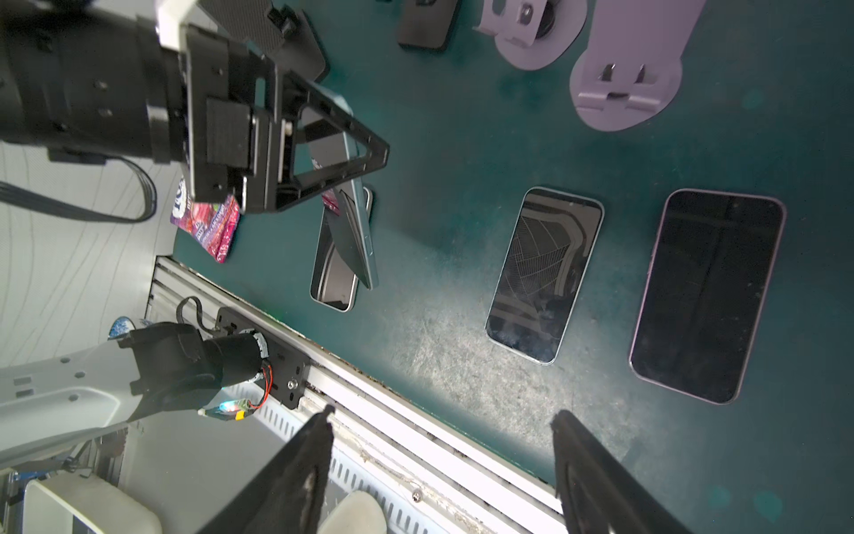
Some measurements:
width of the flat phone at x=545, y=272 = 7.0 cm.
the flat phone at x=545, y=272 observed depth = 28.1 cm.
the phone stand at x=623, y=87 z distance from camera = 22.6 cm.
